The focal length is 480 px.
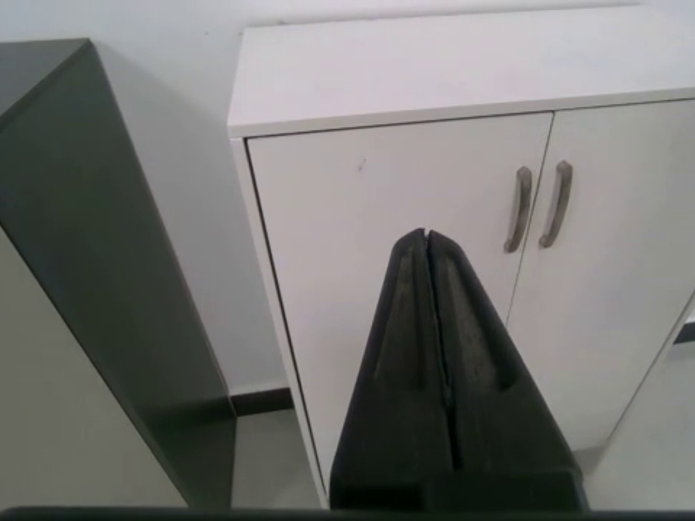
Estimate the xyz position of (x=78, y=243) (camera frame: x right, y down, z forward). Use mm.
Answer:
(-257, -16, 481)

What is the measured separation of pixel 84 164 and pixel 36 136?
0.253 feet

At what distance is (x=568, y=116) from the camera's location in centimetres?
36.9

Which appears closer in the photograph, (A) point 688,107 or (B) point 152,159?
(A) point 688,107

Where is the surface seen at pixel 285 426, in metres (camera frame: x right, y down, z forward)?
(-0.128, 0.348, 1.011)

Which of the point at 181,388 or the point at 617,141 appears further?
the point at 181,388

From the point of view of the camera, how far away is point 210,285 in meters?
0.807

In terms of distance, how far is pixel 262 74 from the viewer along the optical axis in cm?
42.1

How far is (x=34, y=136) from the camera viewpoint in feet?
1.399

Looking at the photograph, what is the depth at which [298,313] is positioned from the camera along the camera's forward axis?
0.467 metres

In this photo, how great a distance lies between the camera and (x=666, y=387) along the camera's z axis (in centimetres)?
99.1

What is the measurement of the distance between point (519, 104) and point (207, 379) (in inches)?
27.54

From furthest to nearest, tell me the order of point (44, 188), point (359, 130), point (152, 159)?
point (152, 159), point (44, 188), point (359, 130)

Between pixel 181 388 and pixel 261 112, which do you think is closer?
pixel 261 112

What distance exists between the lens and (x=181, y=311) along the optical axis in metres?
0.759

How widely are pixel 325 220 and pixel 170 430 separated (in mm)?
425

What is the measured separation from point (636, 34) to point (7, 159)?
1.973 ft

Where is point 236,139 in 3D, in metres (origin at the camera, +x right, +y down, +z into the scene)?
(-0.078, -0.085, 0.346)

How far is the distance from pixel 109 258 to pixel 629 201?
53.8 centimetres

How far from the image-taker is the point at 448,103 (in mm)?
356

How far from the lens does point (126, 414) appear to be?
0.552 metres

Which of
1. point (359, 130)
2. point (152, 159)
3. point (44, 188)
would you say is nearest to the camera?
point (359, 130)

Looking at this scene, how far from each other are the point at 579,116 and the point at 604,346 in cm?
34.7
